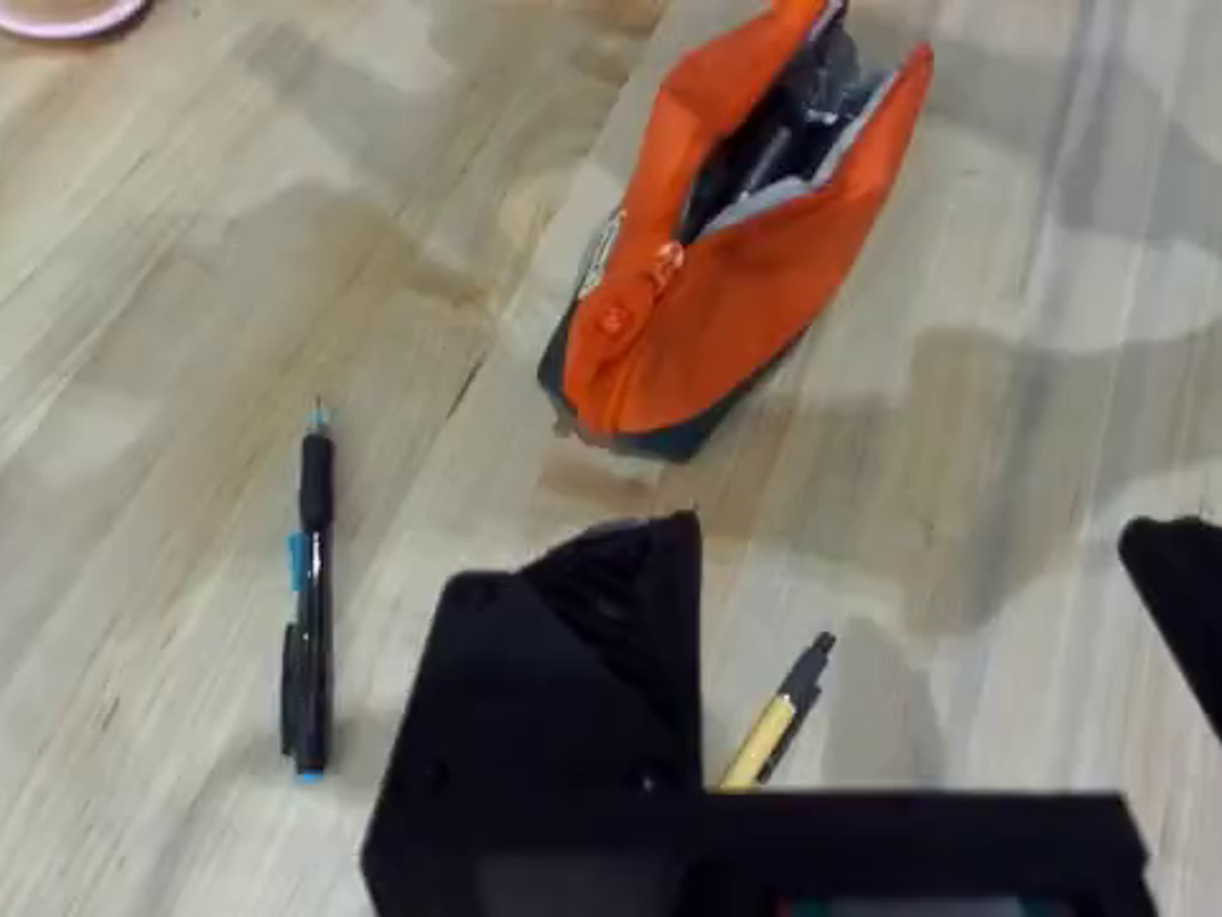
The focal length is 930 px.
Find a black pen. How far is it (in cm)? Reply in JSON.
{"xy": [306, 666], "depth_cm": 33.5}
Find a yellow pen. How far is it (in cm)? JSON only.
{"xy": [787, 711], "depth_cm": 36.2}
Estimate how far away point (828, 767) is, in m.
0.366
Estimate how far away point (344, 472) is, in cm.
37.1
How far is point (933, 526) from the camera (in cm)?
41.3
